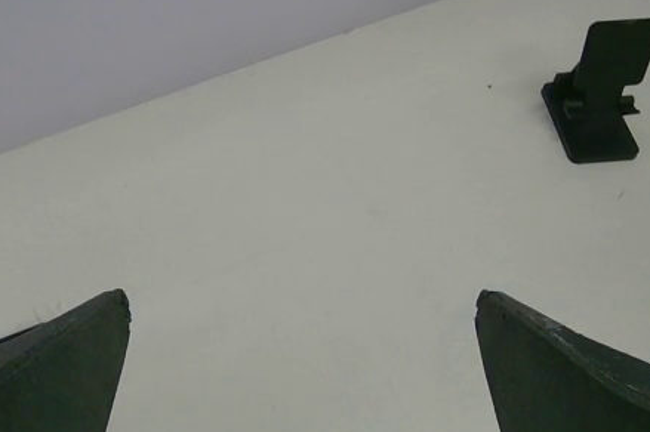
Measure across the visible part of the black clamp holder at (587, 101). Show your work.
Physical span ≈ 13.6 cm
Edge pixels: (581, 164), (609, 21)
Span in pixels = √((609 − 581)² + (164 − 21)²) = 146 px
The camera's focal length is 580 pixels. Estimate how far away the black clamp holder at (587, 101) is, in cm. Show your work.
Distance = focal length × physical span / span in pixels = 580 × 13.6 / 146 = 54.0 cm
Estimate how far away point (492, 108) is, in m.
0.63
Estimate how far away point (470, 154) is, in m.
0.60
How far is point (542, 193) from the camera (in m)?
0.57
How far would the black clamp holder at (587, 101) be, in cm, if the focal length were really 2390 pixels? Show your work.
Distance = focal length × physical span / span in pixels = 2390 × 13.6 / 146 = 222.6 cm
